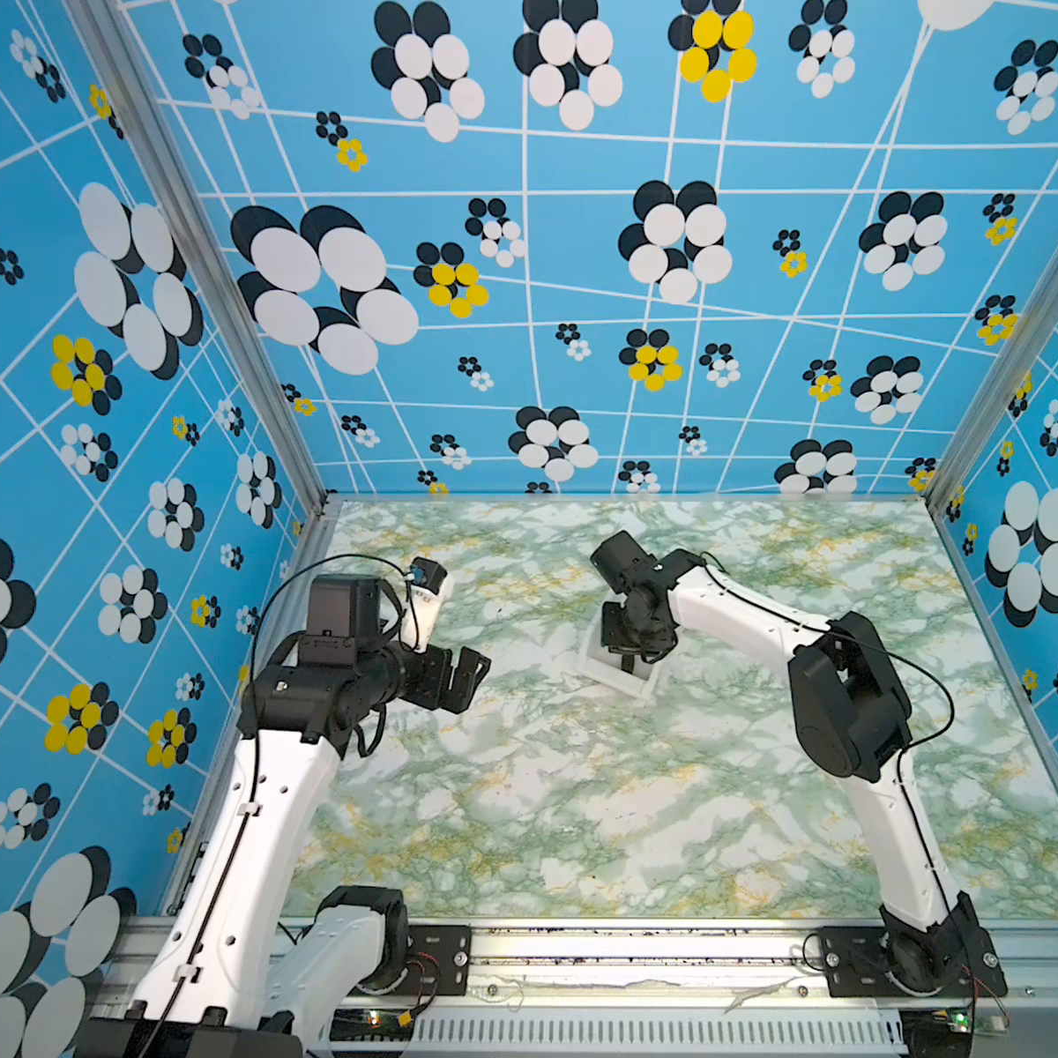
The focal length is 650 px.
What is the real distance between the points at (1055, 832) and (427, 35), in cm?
123.4
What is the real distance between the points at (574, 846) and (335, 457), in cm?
79.5
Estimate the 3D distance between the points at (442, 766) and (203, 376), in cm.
65.6
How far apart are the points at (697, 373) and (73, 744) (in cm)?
96.7
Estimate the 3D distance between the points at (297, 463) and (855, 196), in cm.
98.9
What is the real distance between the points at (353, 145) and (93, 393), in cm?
43.2
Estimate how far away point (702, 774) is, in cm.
89.4
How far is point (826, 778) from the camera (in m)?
0.89
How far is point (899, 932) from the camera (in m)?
0.67
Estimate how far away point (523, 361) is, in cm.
104.7
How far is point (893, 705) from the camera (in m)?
0.59
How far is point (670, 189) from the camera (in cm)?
85.4
